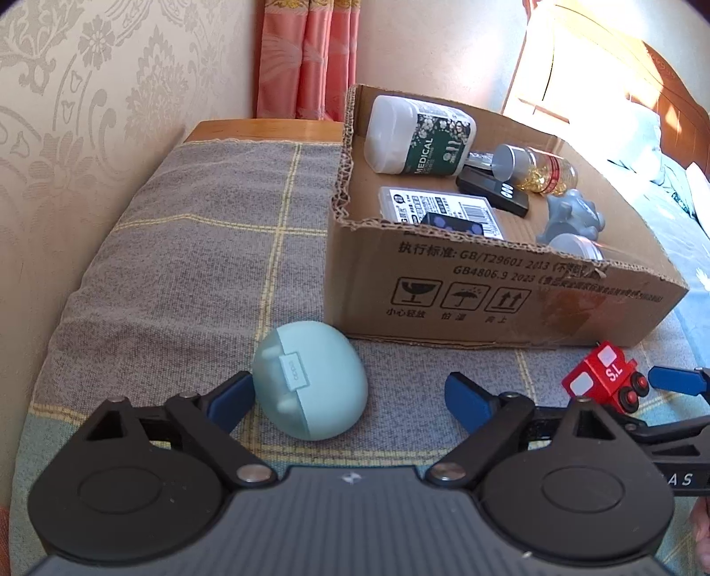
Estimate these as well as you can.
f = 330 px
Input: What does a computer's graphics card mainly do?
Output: Renders images for the display
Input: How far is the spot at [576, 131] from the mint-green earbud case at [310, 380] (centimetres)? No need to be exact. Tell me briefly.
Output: Going straight from the spot at [576, 131] to the mint-green earbud case at [310, 380] covers 142 cm.
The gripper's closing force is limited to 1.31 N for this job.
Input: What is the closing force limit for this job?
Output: The closing force limit is 1.31 N.
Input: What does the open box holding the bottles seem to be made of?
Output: It seems to be made of brown corrugated cardboard.
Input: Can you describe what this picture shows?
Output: A black gripper with blue fingertips reaches toward a rounded pale blue-green case on a cloth-covered table, next to an open box of bottles and small items, with a bed behind.
